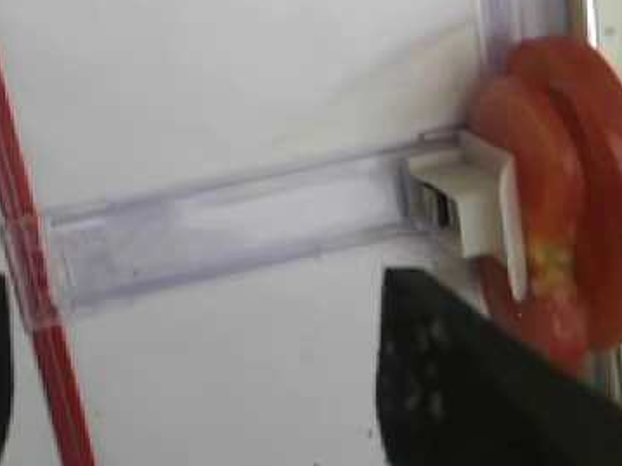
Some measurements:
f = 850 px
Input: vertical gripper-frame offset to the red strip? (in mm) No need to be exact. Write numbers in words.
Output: One hundred forty-six millimetres down
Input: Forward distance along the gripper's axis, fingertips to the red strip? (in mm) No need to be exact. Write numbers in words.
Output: One hundred thirty-three millimetres
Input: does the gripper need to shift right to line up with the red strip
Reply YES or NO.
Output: NO
